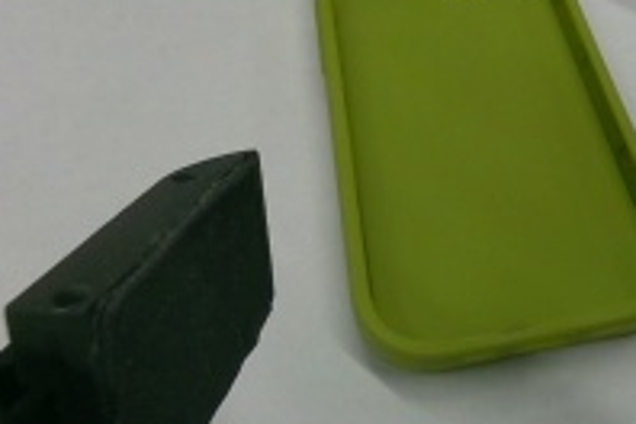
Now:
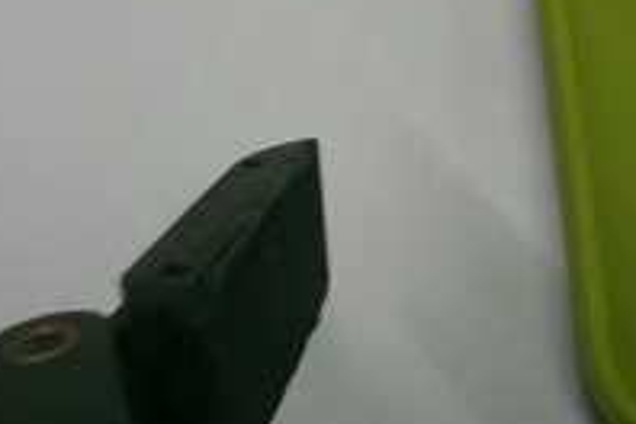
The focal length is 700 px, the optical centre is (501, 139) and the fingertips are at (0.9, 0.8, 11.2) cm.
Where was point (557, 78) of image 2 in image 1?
[333, 109]
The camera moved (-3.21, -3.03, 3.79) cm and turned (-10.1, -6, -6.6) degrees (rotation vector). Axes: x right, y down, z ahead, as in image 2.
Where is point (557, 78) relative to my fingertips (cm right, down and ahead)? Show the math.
In image 1: (333, 109)
Lens distortion: small
Without the rotation = (333, 109) rotated by (10.1, 6, 6.6) degrees = (417, -30)
Shift in x = 417 - 557 = -140 px
Pixels from centre = 417 - 501 = -84 px
Depth = (focal length * move right - pixels from centre * move ahead) / shift = (700 * (-3.21) - (-84) * 3.79) / (-140) = (-2247 - (-318.36)) / (-140) = -1928.64 / (-140) = 13.8 cm
Right of the camera = (x - centre x) * depth / focal length = (557 - 501) * 13.8 / 700 = 1.1 cm
Down from the camera = (y - centre y) * depth / focal length = (78 - 139) * 13.8 / 700 = -1.2 cm
From the fingertips = (right, down, depth) - fingertips = (1.1, -1.2, 13.8) - (0.9, 0.8, 11.2) = (0.2, -2.0, 2.6) cm
Is that point where the fingertips would close? no
